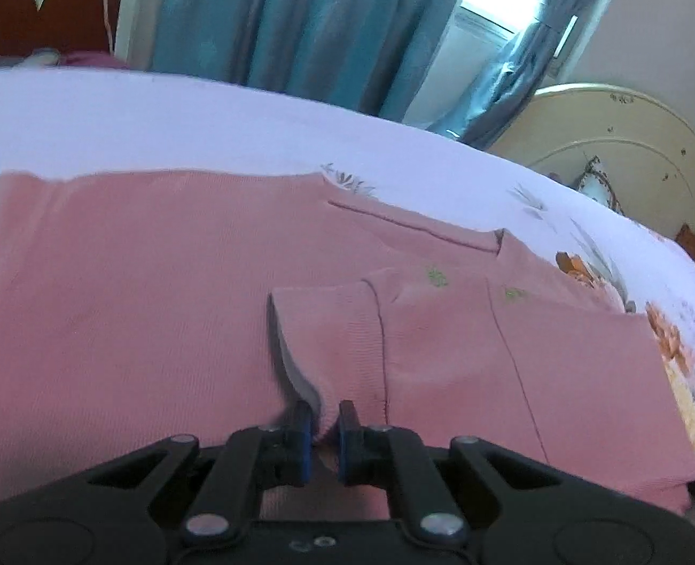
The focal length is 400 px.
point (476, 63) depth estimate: 1194 mm
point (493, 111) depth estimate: 1175 mm
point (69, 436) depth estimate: 113 mm
